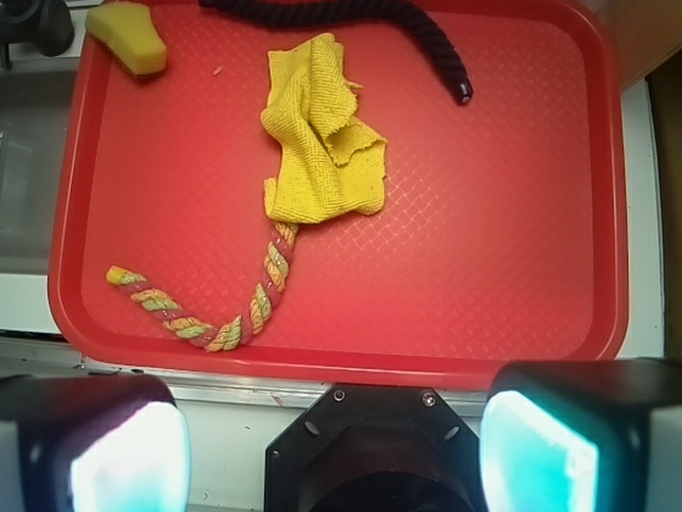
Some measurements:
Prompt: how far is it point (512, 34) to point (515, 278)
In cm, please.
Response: Approximately 19.7 cm.

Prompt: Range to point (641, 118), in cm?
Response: That's 32.2 cm.

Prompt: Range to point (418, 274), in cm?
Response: Somewhere near 29.6 cm.

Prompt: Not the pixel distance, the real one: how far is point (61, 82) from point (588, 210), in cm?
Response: I get 43.8 cm.

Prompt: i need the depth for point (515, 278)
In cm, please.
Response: Roughly 30.0 cm from the viewpoint.

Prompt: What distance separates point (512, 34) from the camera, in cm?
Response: The camera is 32.0 cm from point (512, 34).

